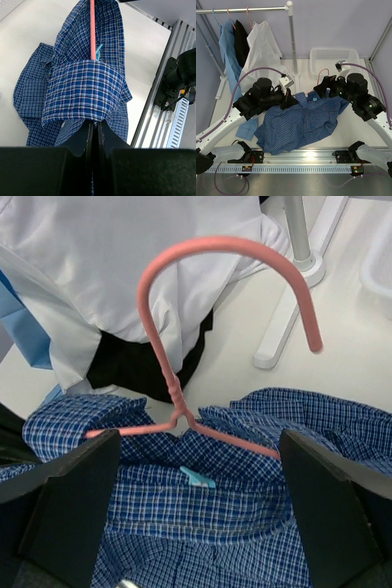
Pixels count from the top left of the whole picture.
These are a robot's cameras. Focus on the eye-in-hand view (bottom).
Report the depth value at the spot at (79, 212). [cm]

38.8cm

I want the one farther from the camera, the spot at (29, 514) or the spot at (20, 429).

The spot at (20, 429)

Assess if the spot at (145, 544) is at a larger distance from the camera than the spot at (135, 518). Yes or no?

Yes

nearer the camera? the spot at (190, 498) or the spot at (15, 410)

The spot at (190, 498)

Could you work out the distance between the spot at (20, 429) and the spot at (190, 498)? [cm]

12.3cm

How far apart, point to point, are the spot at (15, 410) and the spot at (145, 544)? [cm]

43.8cm

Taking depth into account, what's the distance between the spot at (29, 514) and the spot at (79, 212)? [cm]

41.3cm

